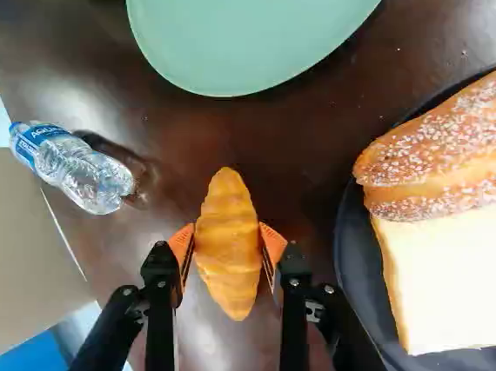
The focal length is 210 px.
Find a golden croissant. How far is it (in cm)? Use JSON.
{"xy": [228, 255], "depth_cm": 16.5}
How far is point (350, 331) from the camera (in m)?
0.097
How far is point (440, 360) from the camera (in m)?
0.152
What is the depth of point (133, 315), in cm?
11.3
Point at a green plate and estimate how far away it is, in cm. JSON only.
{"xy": [222, 39], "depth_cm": 19.1}
